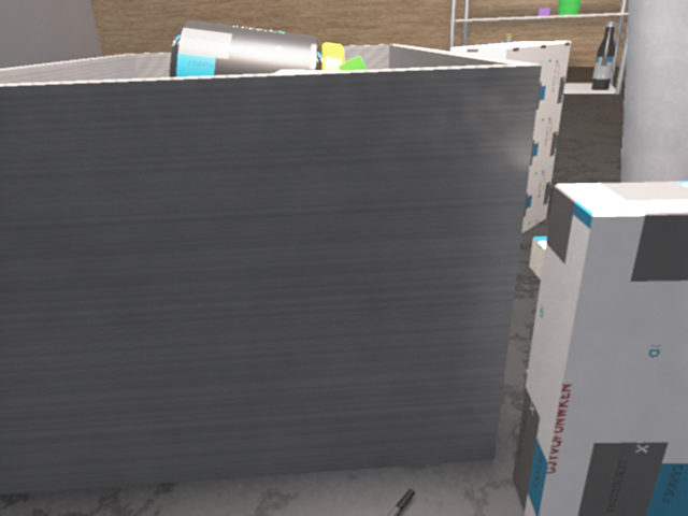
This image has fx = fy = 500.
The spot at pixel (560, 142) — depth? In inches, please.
43.2
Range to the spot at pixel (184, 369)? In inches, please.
10.3
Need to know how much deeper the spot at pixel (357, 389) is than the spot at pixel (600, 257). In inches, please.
3.4
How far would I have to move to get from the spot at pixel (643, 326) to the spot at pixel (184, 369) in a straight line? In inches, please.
8.4
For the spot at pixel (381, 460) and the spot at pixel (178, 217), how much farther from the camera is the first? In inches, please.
2.7
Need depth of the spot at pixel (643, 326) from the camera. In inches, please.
7.8
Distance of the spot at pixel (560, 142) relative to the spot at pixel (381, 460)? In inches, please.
39.0
